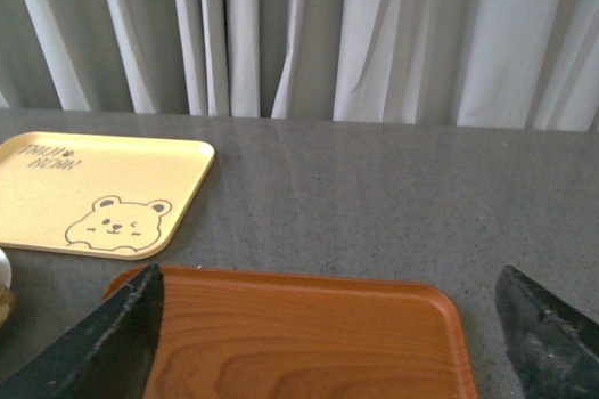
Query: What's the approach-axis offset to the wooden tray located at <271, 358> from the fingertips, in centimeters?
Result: 16 centimeters
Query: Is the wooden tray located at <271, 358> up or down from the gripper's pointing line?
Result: down
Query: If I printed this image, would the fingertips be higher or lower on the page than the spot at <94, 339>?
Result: higher
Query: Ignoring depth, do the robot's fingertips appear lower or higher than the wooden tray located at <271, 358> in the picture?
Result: higher
